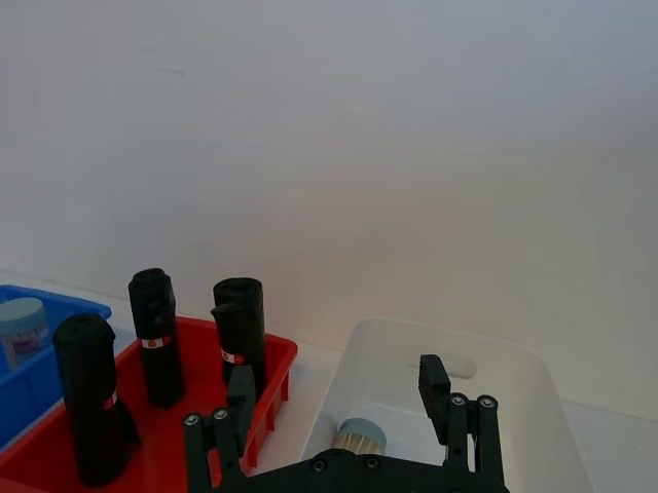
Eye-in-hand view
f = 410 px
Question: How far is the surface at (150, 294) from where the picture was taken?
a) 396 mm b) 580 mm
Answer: a

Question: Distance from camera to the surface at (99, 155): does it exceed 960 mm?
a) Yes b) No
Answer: b

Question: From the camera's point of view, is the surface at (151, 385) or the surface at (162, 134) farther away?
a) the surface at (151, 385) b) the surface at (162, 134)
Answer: b

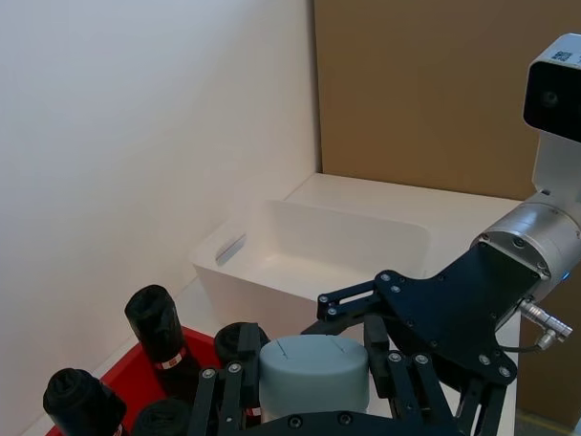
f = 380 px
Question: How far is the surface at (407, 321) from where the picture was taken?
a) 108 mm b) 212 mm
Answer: b

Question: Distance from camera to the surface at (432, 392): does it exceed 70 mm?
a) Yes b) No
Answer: a

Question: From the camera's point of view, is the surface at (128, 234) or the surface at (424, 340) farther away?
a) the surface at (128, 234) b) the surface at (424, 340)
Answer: a

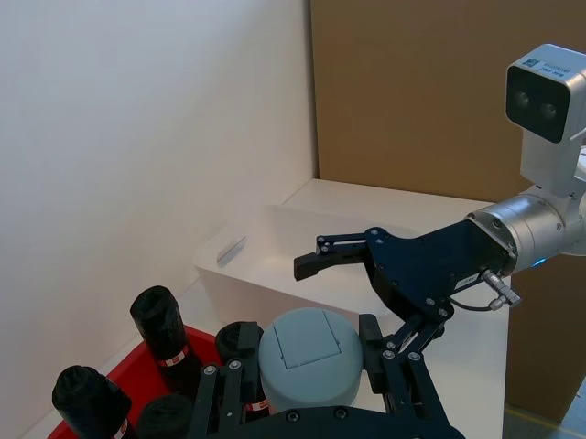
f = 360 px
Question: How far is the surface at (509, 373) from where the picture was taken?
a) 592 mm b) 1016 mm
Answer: b

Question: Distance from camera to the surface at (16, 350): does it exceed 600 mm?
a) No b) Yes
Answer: a

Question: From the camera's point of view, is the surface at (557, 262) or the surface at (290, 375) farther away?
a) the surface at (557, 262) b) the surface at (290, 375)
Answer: a

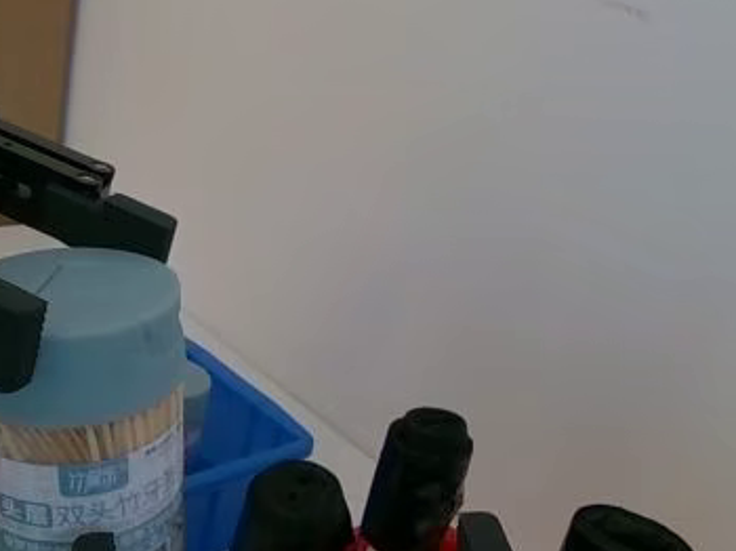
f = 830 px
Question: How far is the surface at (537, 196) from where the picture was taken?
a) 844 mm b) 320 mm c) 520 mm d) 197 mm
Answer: c

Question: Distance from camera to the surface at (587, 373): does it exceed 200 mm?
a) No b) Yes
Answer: b

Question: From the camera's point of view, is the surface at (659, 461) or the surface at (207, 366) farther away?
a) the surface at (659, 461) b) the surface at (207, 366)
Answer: b

